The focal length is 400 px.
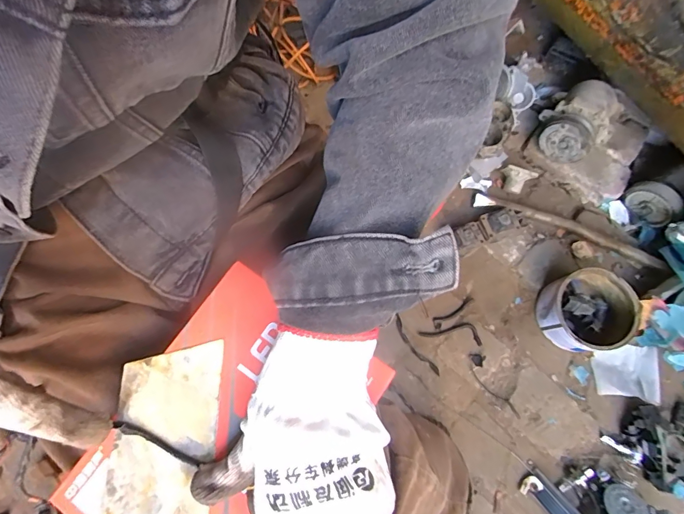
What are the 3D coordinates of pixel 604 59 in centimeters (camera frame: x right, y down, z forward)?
(50.4, -37.8, 78.6)

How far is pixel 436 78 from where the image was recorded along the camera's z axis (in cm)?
22.0

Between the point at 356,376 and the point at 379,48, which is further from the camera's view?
the point at 356,376

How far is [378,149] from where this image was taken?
0.23 metres

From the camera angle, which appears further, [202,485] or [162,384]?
[162,384]

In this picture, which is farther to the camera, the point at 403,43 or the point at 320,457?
the point at 320,457

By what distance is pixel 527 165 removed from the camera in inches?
37.38

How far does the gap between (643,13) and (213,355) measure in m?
0.84

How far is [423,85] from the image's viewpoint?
0.23 m

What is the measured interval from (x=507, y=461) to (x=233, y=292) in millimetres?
696

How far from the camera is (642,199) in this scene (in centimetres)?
91.4

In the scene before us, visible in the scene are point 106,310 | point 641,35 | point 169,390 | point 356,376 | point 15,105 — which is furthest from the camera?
point 641,35

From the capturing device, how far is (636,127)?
954 millimetres

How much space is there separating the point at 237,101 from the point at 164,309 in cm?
20.4

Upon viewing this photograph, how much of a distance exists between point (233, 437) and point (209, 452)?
0.02 metres

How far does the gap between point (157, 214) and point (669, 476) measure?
0.97 metres

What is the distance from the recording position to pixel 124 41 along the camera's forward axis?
0.504ft

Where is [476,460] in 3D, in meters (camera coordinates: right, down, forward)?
(0.252, 0.382, 0.753)

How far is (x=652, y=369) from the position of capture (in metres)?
0.82

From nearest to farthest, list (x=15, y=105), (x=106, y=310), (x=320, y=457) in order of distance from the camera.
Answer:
(x=15, y=105), (x=320, y=457), (x=106, y=310)

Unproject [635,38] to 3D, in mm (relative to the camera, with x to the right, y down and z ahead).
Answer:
(509, -379, 711)

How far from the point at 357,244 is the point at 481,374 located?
68.8cm

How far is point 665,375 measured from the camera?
0.82 metres
